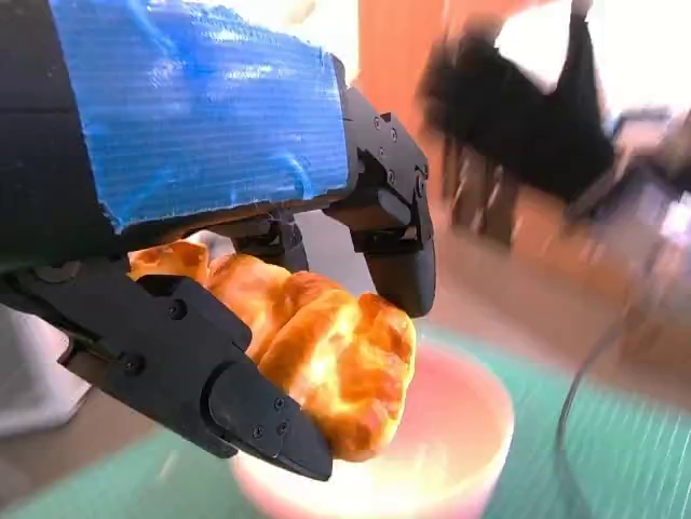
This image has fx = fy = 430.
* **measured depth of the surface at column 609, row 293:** 2271 mm
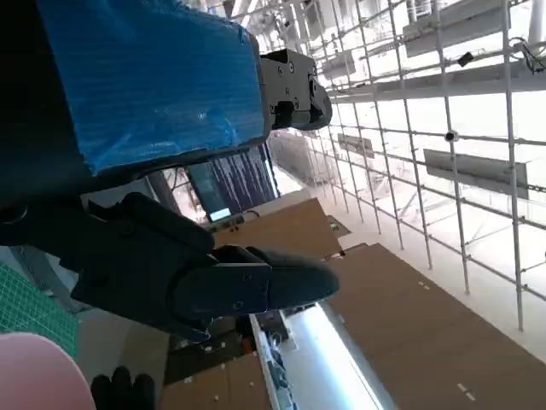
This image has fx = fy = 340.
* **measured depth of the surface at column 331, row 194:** 5599 mm
